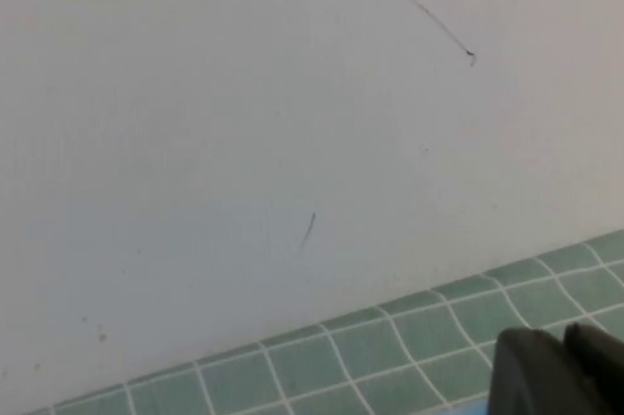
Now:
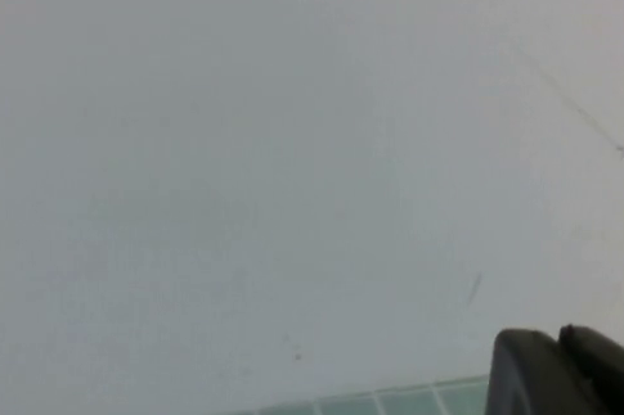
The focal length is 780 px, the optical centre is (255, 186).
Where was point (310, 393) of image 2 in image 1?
[119, 380]
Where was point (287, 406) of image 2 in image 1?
[92, 399]
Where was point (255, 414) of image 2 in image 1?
[51, 414]
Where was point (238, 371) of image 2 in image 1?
[23, 372]
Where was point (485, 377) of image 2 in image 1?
[320, 329]
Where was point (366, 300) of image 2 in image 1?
[175, 267]
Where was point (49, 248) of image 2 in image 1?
out of view
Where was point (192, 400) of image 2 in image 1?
out of view
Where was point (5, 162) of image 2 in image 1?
out of view
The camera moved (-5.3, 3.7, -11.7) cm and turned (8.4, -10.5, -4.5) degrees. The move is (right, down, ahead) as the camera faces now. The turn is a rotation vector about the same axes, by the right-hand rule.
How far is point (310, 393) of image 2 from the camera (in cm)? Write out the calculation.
Same point in image 1: (119, 380)
Lens distortion: small
Corrected for the turn = (119, 380) rotated by (-8.4, 10.5, 4.5) degrees = (241, 496)
Disparity in y = 496 − 393 = 103 px
Pixels from centre = 496 − 186 = 310 px
Depth = (focal length × move down − pixels from centre × move ahead) ÷ disparity = (780 × 3.7 − 310 × (-11.7)) ÷ 103 = (2886 − (-3627)) ÷ 103 = 6513 ÷ 103 = 63.2 cm
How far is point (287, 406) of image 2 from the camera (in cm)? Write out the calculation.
Same point in image 1: (92, 399)
Lens distortion: small
Corrected for the turn = (92, 399) rotated by (-8.4, 10.5, 4.5) degrees = (212, 513)
Disparity in y = 513 − 406 = 107 px
Pixels from centre = 513 − 186 = 327 px
Depth = (focal length × move down − pixels from centre × move ahead) ÷ disparity = (780 × 3.7 − 327 × (-11.7)) ÷ 107 = (2886 − (-3825.9)) ÷ 107 = 6711.9 ÷ 107 = 62.7 cm
